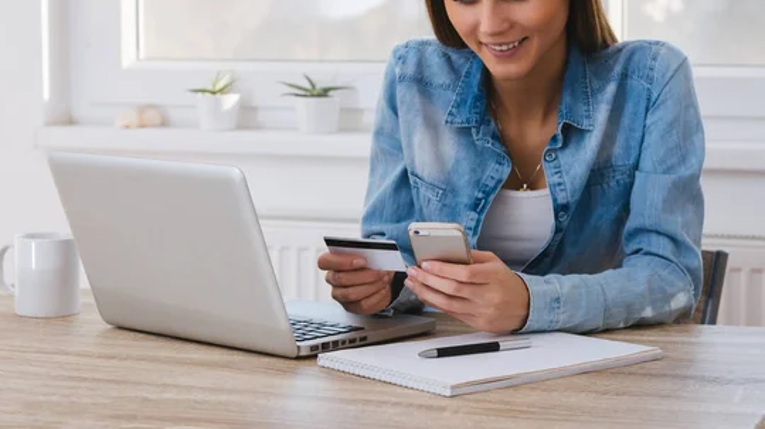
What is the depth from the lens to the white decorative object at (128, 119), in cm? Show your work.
Edges: (114, 119), (139, 119)
True size across the line of sight ≈ 4.5 cm
Size in pixels = 139 - 114 = 25 px
Focal length ≈ 2480 px
Depth = focal length * true size / size in pixels = 2480 * 4.5 / 25 = 446.4 cm
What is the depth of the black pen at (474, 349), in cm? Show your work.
Edges: (418, 355), (531, 341)
True size across the line of sight ≈ 14.1 cm
Size in pixels = sqrt((531 - 418)^2 + (355 - 341)^2) = 114 px
Depth = focal length * true size / size in pixels = 2480 * 14.1 / 114 = 306.7 cm
